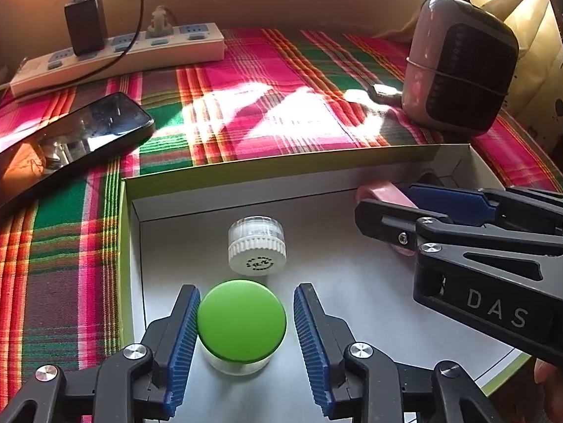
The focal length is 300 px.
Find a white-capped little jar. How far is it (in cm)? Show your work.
Pixel: (256, 245)
Edges: (227, 246), (285, 246)
Apparent size = 285 - 227 = 58 px
Physical size ≈ 2.6 cm
Distance from the camera = focal length · physical size / apparent size = 300 · 2.6 / 58 = 13.4 cm
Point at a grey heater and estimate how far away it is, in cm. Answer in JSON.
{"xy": [459, 77], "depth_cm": 20.0}
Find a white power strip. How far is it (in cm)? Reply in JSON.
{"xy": [115, 48], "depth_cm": 27.3}
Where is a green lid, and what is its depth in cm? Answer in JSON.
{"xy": [241, 327], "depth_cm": 10.5}
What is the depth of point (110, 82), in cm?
27.8
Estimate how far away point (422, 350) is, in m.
0.128
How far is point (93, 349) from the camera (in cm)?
12.4
